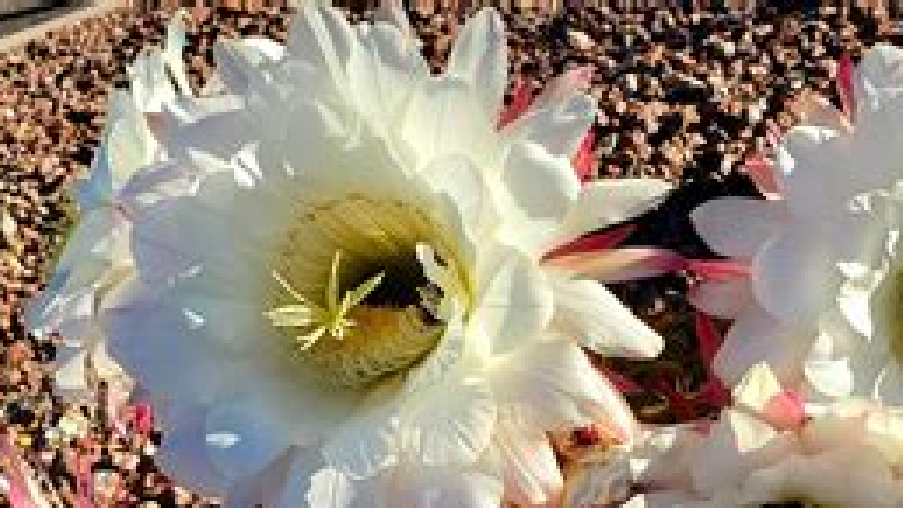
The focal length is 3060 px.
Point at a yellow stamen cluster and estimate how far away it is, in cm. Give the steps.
Position in the image: (358, 289)
Edges: (355, 197), (365, 387)
Size in the image = sqrt((365 - 355)**2 + (387 - 197)**2) = 190 px
Actual size ~ 4.9 cm
Distance = focal length * actual size / size in the image = 3060 * 4.9 / 190 = 78.9 cm
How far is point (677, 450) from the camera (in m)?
0.778
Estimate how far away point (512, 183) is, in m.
0.752
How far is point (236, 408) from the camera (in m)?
0.773
